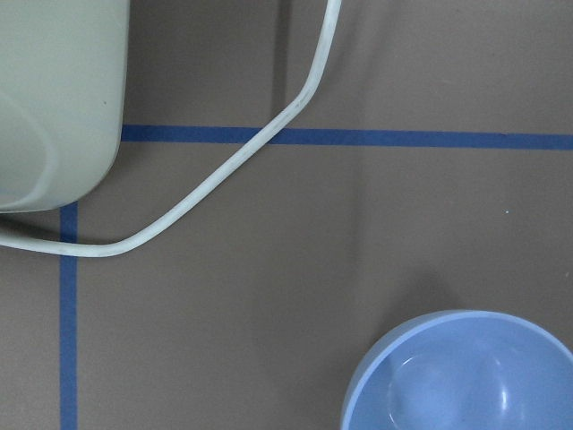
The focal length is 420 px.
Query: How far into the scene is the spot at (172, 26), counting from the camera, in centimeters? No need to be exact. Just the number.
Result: 25
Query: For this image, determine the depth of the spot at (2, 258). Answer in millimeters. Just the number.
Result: 244
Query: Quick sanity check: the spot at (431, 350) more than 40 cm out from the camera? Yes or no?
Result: No.
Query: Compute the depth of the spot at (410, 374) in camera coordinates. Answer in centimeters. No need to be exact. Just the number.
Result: 25
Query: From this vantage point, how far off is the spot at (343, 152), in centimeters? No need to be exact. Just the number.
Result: 26
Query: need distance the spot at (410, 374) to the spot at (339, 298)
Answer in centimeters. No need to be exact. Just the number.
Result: 6
